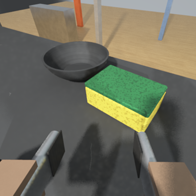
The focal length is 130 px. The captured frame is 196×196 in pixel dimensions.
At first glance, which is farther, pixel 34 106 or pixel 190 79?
pixel 190 79

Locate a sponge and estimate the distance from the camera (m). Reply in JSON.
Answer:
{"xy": [125, 96], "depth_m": 0.141}

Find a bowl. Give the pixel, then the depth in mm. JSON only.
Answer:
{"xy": [75, 60], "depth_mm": 264}

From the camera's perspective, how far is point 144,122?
131 mm

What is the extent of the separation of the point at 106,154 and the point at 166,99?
116 mm

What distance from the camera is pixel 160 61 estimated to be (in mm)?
1618

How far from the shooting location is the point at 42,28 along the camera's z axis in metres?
2.025

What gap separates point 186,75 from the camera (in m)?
1.372

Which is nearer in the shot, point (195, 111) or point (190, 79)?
point (195, 111)

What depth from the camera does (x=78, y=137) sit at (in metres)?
0.150

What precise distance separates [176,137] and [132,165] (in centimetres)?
6.1

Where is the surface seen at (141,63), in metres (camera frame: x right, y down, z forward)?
(0.537, -0.417, 1.591)

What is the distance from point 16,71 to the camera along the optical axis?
10.12 inches

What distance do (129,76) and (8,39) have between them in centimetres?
37.6

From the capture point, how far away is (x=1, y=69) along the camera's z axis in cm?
26.3

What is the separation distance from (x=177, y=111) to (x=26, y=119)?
0.637 ft

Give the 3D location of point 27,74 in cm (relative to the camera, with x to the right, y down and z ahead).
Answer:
(-12.5, -4.1, 24.7)

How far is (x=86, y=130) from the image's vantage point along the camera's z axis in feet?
0.509
